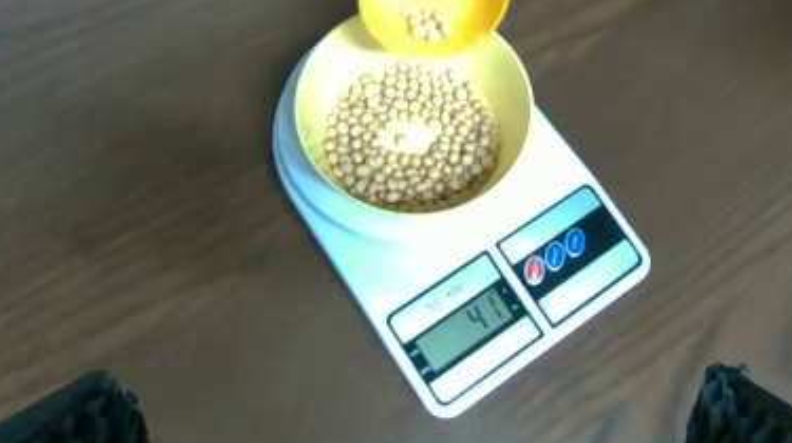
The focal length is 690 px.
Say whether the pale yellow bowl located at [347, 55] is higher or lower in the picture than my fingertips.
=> higher
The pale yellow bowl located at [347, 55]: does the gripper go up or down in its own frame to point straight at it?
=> down
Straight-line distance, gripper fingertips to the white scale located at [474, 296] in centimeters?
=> roughly 28.2 centimetres
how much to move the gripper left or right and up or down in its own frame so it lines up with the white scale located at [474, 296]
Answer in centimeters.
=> right by 2.8 centimetres / down by 15.2 centimetres
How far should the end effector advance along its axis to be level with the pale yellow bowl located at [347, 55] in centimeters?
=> roughly 29.3 centimetres
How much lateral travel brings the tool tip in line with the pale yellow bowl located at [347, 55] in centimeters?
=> left by 4.1 centimetres
